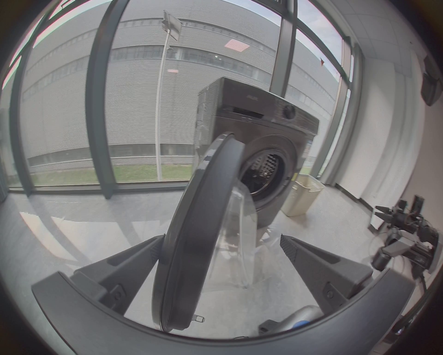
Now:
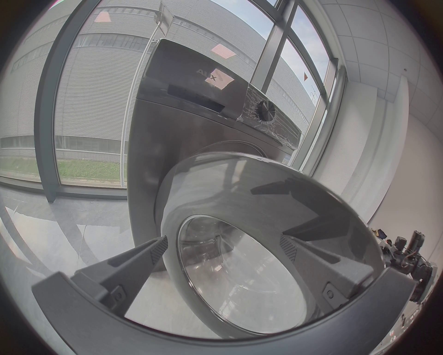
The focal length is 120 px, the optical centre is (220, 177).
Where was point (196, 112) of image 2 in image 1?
[248, 121]
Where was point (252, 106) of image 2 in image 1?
[280, 111]
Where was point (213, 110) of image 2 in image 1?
[257, 118]
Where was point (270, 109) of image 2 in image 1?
[292, 110]
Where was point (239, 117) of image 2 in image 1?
[272, 120]
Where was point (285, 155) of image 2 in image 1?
[308, 141]
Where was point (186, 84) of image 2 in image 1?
[242, 105]
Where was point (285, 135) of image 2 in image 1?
[305, 126]
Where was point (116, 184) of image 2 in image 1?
[169, 177]
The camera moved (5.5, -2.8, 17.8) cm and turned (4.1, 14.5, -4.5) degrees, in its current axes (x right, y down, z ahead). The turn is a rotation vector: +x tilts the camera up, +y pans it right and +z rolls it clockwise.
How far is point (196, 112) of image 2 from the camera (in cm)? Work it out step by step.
Same point in image 1: (248, 121)
Lens distortion: too large to triangulate
Depth by eye ≈ 21.5 cm
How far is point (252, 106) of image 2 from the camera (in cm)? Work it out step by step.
Same point in image 1: (280, 111)
Lens distortion: too large to triangulate
Depth by eye ≈ 26.1 cm
